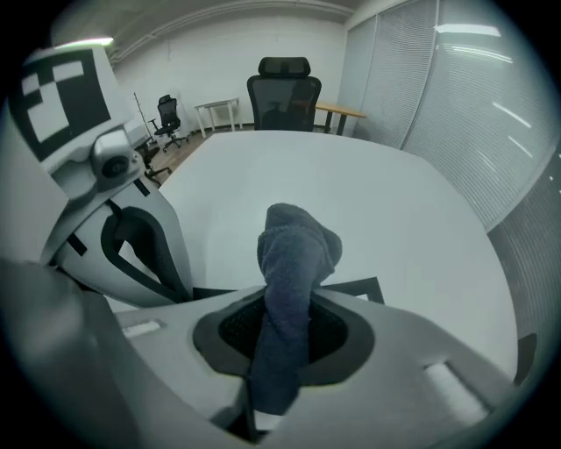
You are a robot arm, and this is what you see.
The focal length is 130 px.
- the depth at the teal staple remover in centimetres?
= Can't see any teal staple remover.
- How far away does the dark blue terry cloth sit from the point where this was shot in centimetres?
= 9.1
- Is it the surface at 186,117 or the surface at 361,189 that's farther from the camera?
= surface at 186,117
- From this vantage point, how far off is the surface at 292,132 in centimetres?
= 41.0
